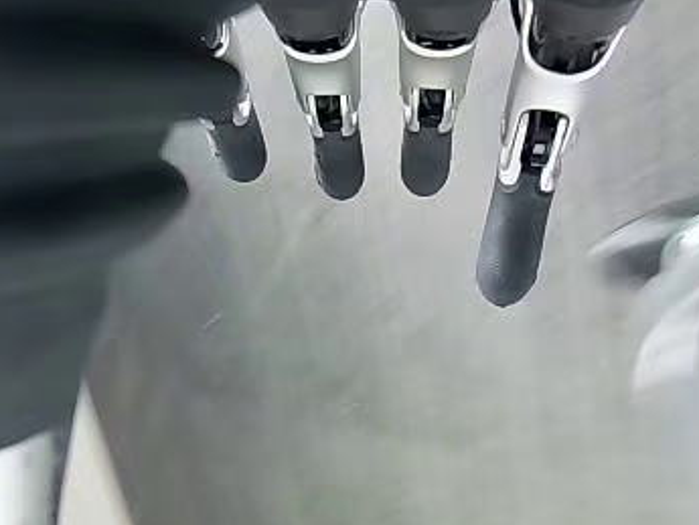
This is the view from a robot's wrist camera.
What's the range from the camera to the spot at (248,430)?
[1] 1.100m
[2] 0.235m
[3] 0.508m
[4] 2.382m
[1] 1.100m
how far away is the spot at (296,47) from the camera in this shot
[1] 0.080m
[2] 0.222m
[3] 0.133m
[3] 0.133m
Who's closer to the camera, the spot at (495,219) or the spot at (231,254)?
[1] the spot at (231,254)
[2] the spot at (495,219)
[2] the spot at (495,219)
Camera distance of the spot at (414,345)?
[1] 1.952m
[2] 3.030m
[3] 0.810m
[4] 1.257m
[3] 0.810m
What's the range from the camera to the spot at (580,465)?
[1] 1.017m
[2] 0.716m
[2] 0.716m
